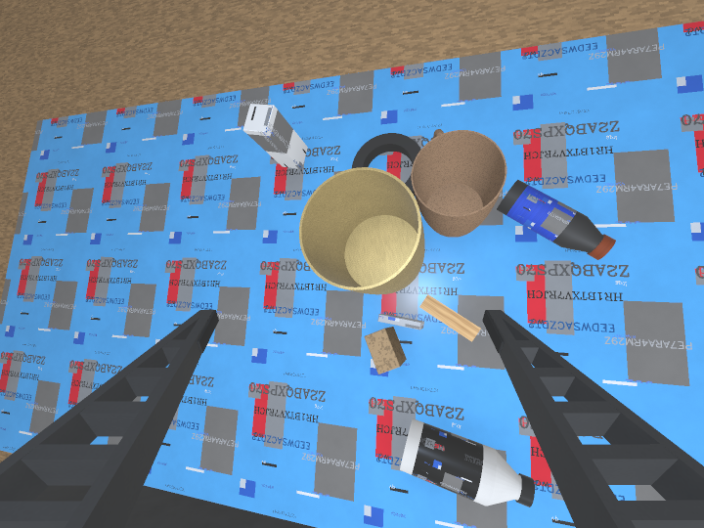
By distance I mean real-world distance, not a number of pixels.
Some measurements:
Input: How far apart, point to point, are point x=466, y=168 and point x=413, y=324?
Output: 22.0 centimeters.
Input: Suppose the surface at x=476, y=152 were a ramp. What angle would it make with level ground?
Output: 89 deg.
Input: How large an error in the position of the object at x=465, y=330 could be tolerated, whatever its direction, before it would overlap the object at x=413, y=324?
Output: 1.3 centimeters.
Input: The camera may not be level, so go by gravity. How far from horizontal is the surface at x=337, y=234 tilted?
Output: 87 deg.
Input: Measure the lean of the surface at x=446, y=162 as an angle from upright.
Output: 3 deg.
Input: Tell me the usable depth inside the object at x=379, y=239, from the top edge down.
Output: 15.2 centimeters.
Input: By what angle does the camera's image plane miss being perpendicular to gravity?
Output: 18 deg.
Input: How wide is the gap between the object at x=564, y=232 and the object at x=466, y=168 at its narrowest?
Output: 1.1 centimeters.
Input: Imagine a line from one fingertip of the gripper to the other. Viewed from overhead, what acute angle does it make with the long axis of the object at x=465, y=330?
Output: 35 deg.
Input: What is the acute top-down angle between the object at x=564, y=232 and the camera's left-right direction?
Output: 37 deg.
